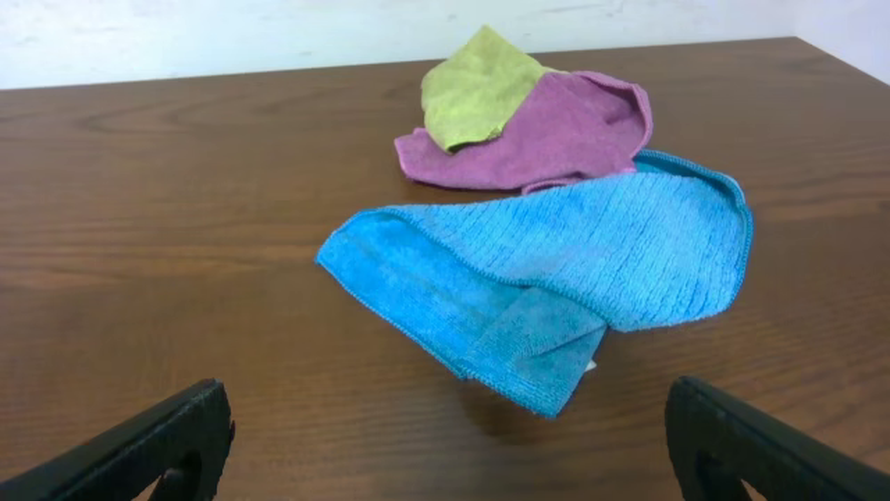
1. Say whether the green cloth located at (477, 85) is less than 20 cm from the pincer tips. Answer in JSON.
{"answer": false}
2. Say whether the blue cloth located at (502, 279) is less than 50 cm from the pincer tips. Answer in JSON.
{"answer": true}
